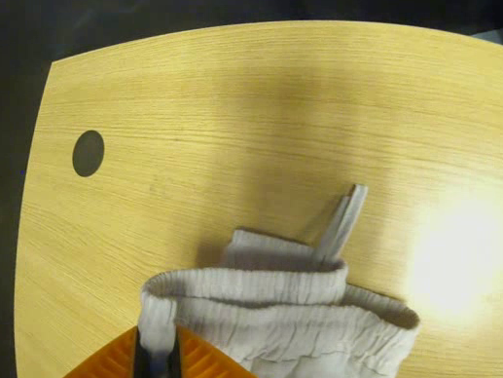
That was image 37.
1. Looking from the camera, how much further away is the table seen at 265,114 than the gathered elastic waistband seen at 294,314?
48 mm
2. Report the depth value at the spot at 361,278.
196 mm
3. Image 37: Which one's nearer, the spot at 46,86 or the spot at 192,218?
The spot at 192,218
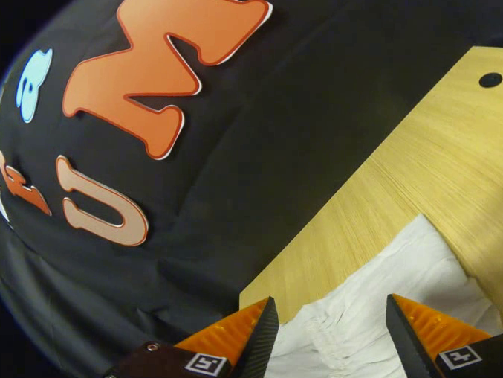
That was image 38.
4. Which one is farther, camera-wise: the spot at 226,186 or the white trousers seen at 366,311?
The spot at 226,186
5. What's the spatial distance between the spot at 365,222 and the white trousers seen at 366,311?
192 mm
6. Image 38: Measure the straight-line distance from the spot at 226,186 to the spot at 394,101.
448 mm
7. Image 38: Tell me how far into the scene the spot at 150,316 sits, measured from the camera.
778 mm
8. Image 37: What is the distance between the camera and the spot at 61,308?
297 mm
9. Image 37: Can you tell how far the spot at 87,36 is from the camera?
365 mm
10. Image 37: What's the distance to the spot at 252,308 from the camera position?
179 mm
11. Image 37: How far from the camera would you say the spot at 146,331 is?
118 mm
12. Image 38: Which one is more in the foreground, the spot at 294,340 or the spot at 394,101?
The spot at 294,340
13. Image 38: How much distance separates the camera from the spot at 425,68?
401 mm
